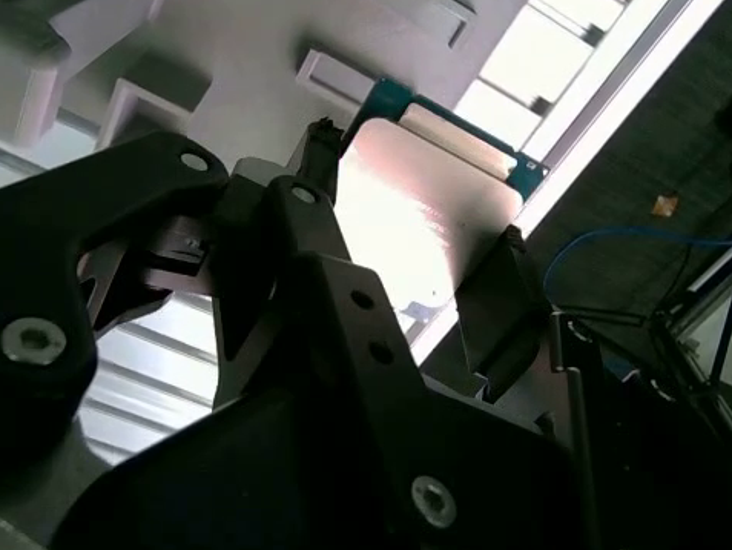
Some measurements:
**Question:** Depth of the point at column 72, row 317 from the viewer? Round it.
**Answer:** Looks like 7 cm.

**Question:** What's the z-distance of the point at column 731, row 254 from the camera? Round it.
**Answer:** Its depth is about 105 cm.

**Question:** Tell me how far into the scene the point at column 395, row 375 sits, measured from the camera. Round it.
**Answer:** Looks like 8 cm.

